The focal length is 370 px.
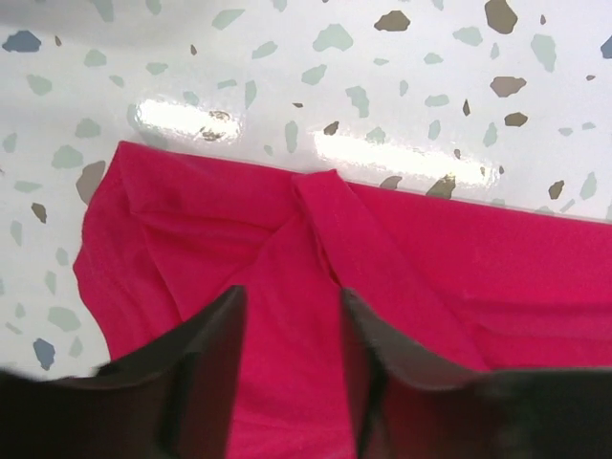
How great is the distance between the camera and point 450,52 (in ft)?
0.694

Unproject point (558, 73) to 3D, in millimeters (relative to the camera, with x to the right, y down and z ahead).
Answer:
(145, -94, 217)

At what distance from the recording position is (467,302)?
236mm

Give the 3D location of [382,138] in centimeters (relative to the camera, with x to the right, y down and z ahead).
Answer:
(4.2, -5.6, 22.0)

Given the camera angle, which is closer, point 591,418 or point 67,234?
point 591,418

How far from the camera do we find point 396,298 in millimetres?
229

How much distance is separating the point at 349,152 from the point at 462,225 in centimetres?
8.2

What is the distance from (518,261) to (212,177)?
0.193 meters

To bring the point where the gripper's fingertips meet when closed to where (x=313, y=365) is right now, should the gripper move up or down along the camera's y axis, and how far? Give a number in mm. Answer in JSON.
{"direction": "down", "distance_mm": 59}

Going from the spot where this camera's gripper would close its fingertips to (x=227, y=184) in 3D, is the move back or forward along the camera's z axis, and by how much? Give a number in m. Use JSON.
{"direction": "forward", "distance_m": 0.065}

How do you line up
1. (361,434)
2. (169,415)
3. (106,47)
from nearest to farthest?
(169,415), (361,434), (106,47)

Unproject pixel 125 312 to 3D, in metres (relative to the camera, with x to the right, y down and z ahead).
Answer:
(-0.110, 0.047, 0.219)

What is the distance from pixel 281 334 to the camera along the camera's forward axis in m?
0.226

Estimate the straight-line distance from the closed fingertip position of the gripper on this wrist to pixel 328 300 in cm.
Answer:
8.1

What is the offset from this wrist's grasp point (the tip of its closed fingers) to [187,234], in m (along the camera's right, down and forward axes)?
(-0.063, -0.023, 0.066)

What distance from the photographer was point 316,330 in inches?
8.94

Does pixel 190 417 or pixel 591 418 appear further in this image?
pixel 190 417

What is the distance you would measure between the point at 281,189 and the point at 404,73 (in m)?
0.097

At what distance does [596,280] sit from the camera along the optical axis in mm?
236

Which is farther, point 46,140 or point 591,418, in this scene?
point 46,140

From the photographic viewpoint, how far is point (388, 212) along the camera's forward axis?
225mm

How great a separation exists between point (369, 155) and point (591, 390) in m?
0.197

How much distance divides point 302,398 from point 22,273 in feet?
0.619

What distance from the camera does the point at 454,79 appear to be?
0.215 metres

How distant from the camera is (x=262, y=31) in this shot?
204 mm

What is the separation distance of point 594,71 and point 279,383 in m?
0.267

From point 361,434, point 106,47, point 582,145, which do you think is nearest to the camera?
point 361,434
